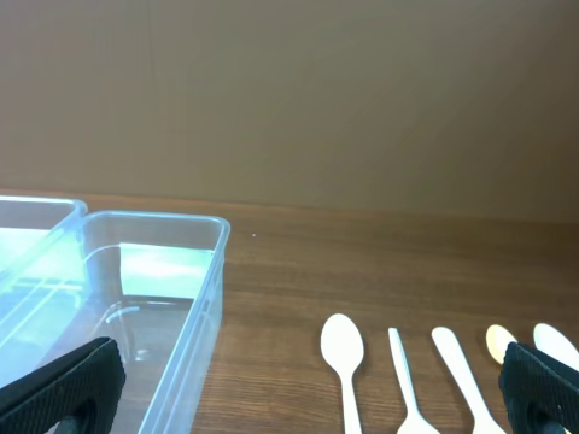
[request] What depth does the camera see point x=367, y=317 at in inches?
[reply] about 15.5in
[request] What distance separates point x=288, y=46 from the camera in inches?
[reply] about 20.7in
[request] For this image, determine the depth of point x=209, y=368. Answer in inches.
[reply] about 12.9in
